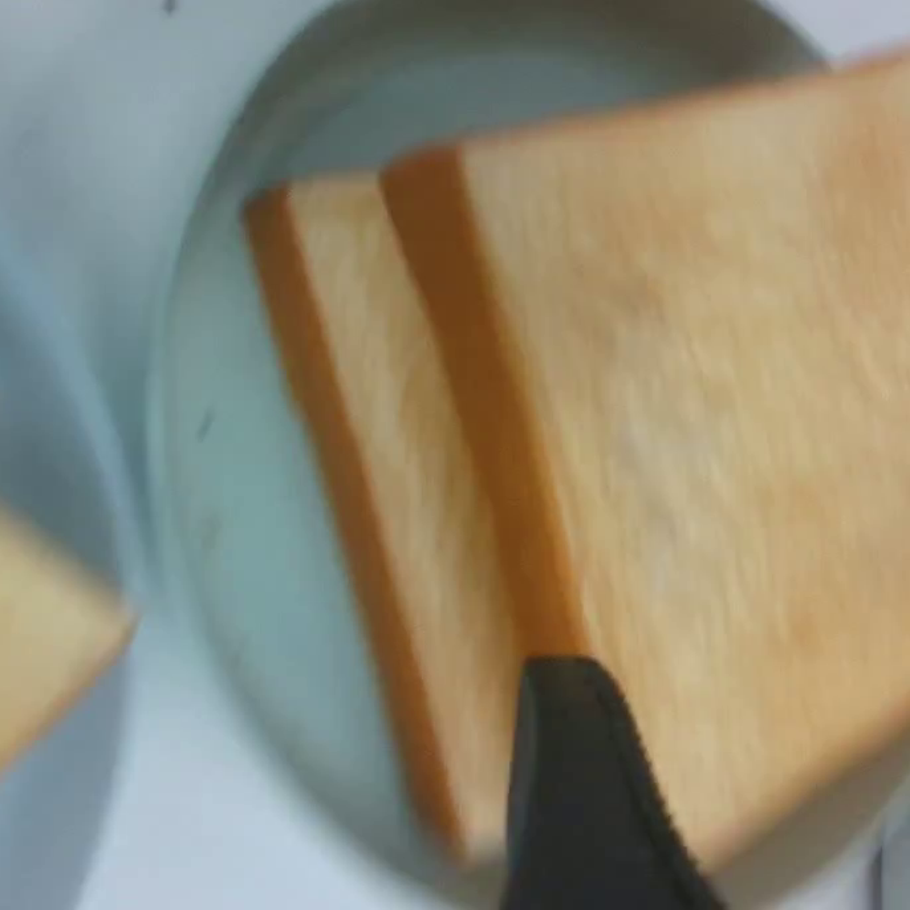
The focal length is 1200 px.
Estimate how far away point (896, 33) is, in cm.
29.0
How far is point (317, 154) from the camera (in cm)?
20.6
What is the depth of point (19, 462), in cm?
17.0
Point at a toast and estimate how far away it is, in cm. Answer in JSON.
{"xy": [682, 255], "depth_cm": 18.2}
